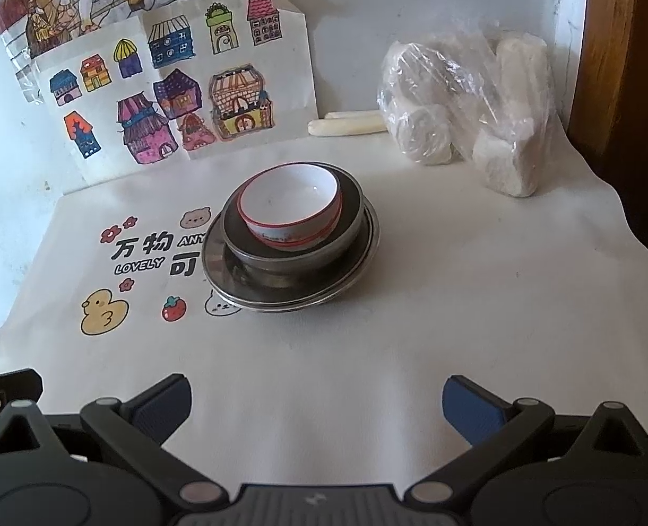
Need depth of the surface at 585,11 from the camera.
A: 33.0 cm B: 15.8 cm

A

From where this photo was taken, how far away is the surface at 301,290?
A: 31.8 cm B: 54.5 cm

A

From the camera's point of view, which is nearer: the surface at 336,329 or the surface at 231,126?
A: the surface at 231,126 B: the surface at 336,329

B

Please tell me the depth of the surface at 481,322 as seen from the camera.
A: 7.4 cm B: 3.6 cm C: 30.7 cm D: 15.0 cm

C

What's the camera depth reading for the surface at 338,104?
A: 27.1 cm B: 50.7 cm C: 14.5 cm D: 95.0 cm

B

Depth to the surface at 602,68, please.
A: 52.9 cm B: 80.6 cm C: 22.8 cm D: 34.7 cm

D

